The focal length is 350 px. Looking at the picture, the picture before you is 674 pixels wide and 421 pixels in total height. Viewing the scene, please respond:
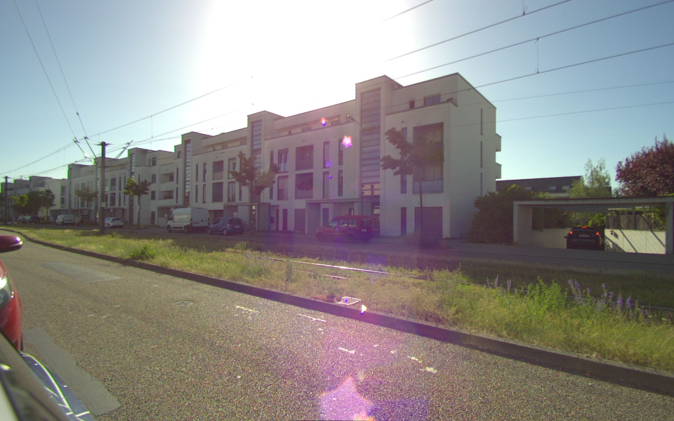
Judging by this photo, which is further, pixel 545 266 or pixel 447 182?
pixel 447 182

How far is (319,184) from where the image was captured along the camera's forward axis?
1326 inches

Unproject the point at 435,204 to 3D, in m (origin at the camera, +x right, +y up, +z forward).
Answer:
(7.75, 0.33, 26.14)

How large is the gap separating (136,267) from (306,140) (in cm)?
2657

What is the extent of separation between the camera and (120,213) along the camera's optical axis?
5859 centimetres

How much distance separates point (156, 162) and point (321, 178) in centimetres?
3880

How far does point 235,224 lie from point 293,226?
6.89 metres

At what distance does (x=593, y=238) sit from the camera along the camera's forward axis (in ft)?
65.0

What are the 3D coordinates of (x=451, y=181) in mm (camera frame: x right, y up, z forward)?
(8798, 1987, 25632)

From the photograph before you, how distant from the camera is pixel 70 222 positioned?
6066cm

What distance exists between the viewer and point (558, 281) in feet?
27.3

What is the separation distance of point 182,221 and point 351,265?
2808 centimetres

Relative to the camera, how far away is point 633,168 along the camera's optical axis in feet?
85.9

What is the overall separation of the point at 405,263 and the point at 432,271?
2101 mm

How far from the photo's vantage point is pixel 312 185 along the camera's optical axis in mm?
34084

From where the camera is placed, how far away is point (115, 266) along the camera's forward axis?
397 inches

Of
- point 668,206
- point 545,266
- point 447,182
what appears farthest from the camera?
point 447,182

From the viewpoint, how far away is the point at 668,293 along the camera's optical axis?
6.79 meters

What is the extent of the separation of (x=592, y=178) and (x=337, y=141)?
39.8m

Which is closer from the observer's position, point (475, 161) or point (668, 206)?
point (668, 206)

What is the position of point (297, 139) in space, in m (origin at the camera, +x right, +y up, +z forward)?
(-3.48, 6.90, 35.77)

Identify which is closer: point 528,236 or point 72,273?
point 72,273

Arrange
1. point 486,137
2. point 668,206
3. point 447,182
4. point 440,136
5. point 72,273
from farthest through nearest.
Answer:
1. point 486,137
2. point 440,136
3. point 447,182
4. point 668,206
5. point 72,273
